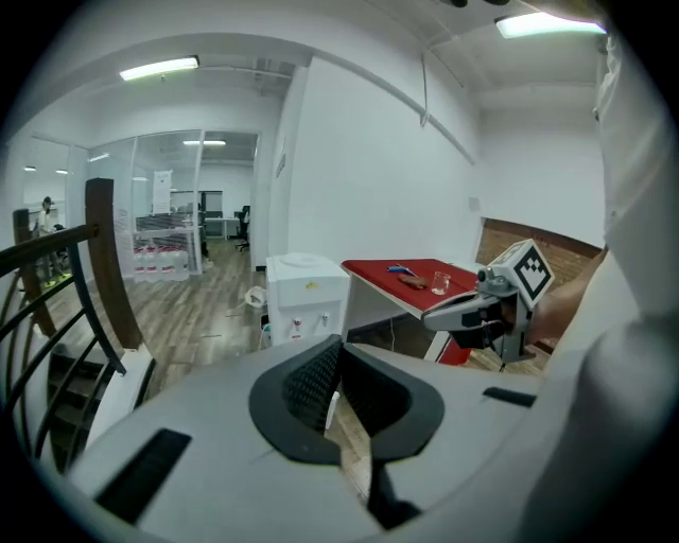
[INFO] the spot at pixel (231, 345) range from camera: 1048 mm
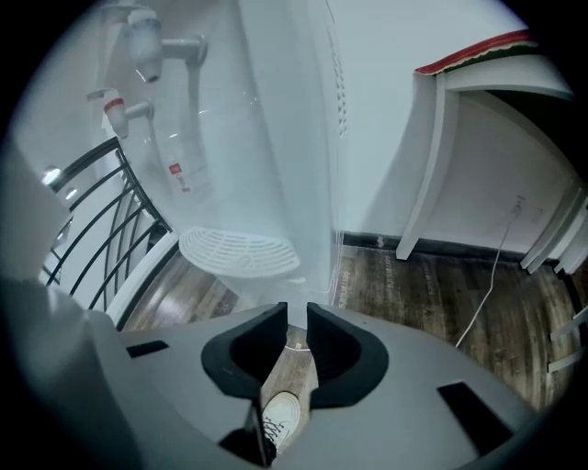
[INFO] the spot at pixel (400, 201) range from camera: 456 mm
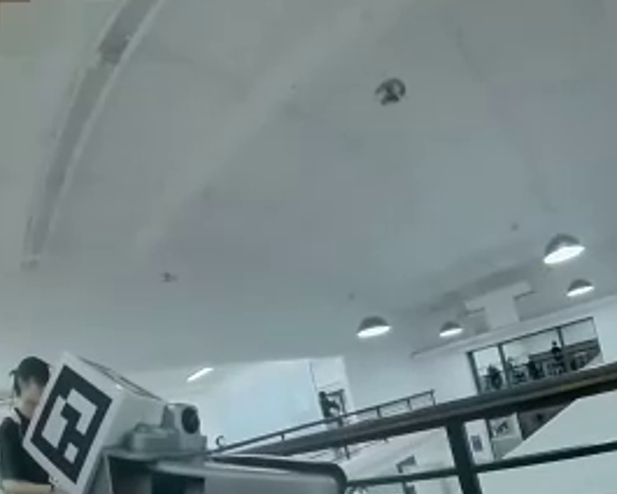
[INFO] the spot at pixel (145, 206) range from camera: 3791 mm
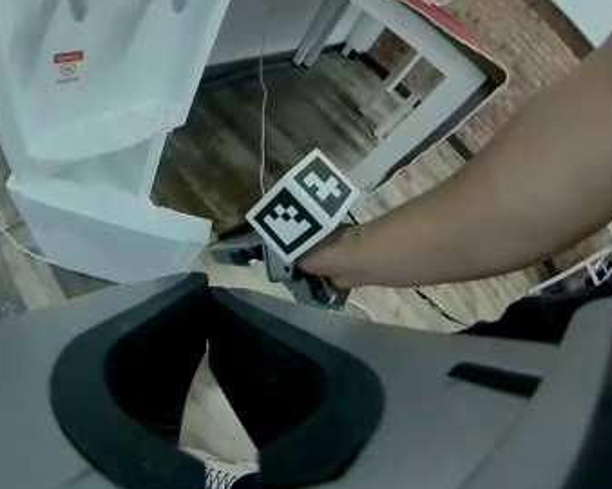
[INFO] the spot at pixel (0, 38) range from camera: 79 mm
